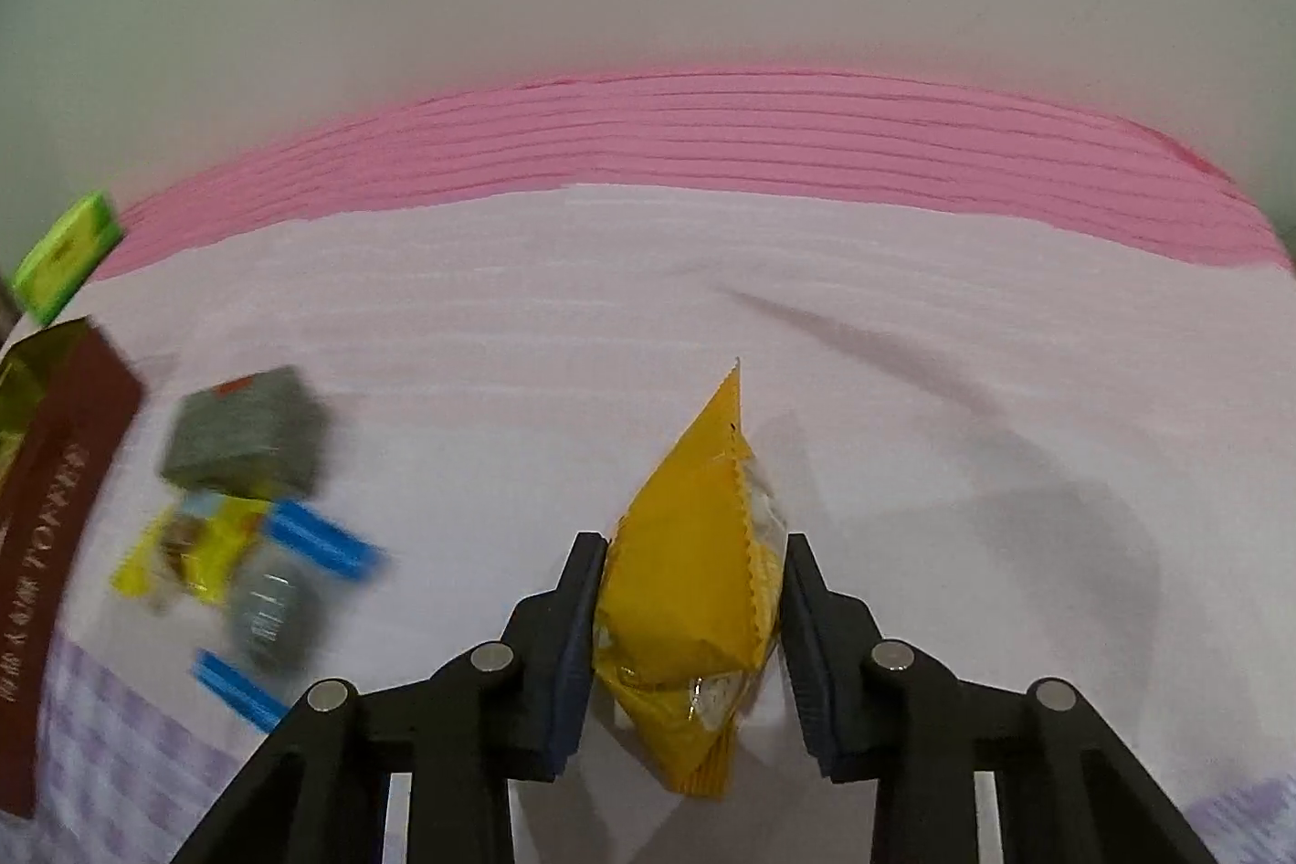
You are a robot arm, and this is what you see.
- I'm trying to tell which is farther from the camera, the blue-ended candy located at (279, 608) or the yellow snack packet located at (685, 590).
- The blue-ended candy, I'd say.
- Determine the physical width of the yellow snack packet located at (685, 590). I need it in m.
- 0.034 m, roughly.
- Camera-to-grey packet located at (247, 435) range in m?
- Roughly 0.138 m from the viewpoint.
